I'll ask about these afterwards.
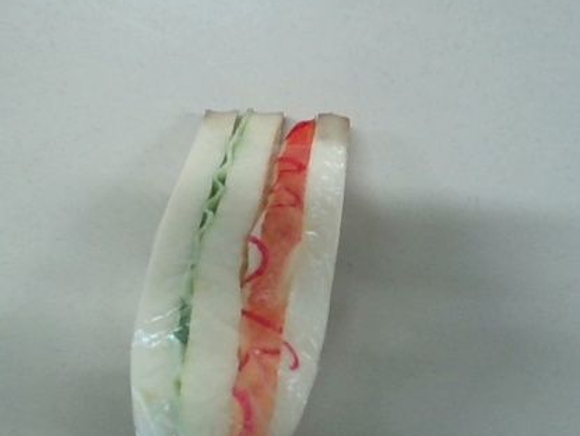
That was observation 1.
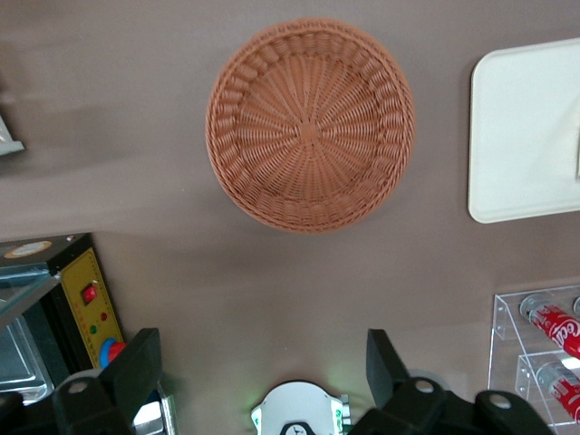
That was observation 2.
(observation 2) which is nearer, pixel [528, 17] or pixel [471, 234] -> Pixel [528, 17] is closer.
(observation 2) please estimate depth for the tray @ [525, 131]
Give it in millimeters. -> About 552 mm from the camera.
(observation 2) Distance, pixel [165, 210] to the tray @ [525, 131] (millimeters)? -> Approximately 593 mm.
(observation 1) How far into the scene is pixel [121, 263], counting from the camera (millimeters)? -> That's 207 mm.
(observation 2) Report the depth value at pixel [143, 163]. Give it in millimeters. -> Pixel [143, 163] sits about 555 mm away.
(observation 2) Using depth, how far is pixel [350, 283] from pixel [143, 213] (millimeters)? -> I'd say 379 mm.
